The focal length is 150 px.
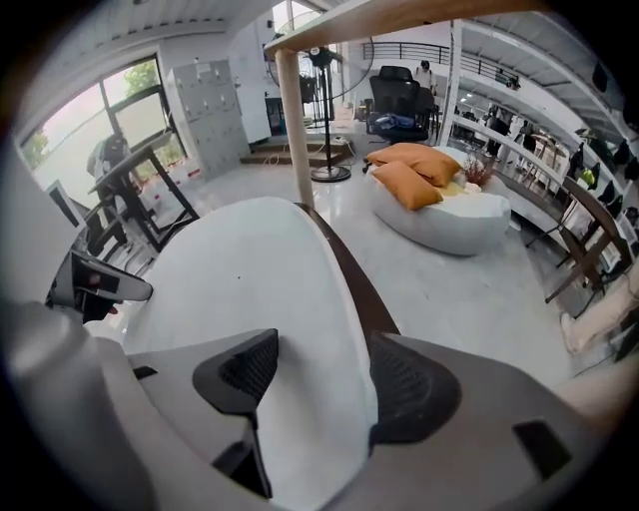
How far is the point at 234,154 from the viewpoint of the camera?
221.6 centimetres

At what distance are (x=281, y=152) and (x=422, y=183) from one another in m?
2.27

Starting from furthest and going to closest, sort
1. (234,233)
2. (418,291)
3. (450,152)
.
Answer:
(450,152), (418,291), (234,233)

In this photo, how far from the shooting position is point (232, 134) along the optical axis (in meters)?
1.98

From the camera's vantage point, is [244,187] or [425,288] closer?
[425,288]

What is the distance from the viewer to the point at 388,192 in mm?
751

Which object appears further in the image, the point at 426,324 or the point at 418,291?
the point at 418,291

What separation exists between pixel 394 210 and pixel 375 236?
0.18 meters

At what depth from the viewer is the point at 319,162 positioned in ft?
5.30

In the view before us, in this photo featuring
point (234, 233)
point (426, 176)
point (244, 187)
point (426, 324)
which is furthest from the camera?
point (244, 187)

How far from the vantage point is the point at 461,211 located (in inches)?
21.63

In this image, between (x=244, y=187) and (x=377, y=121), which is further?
(x=244, y=187)

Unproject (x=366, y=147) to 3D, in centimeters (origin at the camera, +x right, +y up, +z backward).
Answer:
(59.2, 149.9, -177.1)

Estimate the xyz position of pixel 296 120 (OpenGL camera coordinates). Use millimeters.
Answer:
(-41, 203, -178)

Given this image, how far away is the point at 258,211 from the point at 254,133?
11.069 ft

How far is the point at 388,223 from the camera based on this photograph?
2.823ft

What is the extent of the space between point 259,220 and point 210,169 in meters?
2.99

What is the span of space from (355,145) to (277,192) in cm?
140.5

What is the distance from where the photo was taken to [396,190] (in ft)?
2.21

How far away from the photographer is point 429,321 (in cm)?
51.5

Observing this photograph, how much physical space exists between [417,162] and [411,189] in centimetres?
31.0

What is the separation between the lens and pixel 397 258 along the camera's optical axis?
732 mm

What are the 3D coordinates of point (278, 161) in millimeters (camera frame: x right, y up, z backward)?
(-650, 1369, -1916)
